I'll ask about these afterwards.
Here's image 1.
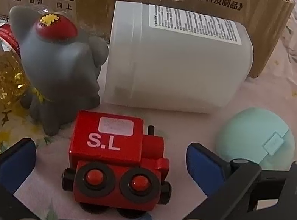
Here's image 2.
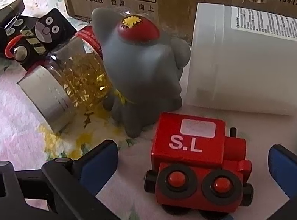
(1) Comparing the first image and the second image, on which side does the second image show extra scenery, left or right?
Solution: left
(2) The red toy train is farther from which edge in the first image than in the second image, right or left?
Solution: right
